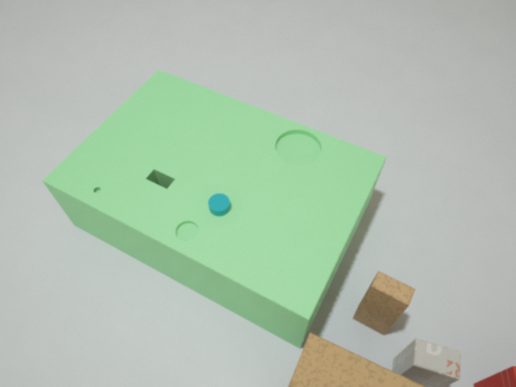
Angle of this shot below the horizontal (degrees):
55 degrees
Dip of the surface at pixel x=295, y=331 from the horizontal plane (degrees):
90 degrees
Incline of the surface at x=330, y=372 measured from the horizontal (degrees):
0 degrees
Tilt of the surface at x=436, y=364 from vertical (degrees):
90 degrees
